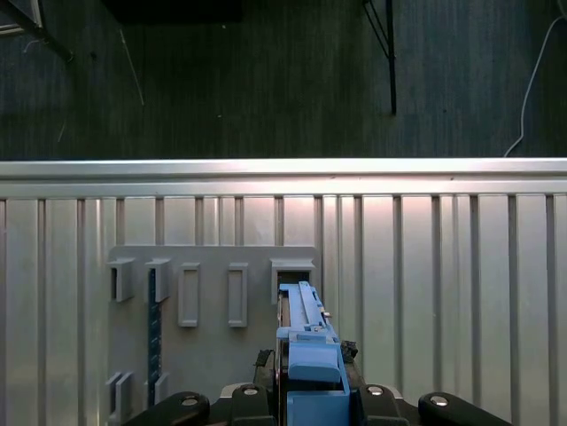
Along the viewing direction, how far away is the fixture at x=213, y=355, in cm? 33.8 cm
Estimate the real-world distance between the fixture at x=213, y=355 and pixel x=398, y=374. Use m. 0.185 m
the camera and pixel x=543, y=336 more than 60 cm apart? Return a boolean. False
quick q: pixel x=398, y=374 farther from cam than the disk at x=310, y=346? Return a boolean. True
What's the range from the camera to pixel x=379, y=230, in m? 0.353 m
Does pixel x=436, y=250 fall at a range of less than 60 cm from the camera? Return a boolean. True
